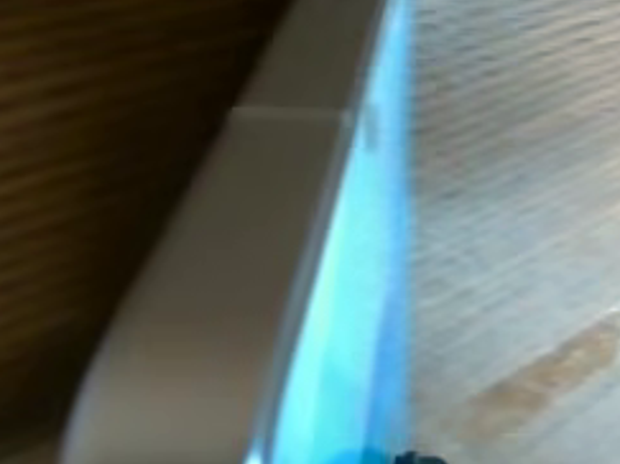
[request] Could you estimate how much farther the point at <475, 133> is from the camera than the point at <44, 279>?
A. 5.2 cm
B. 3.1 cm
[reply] B
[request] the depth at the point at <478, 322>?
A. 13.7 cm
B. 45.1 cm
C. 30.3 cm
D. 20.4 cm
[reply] A
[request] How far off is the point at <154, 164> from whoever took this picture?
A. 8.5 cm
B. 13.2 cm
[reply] A
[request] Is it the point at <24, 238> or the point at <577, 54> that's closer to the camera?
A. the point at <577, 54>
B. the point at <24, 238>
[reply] B
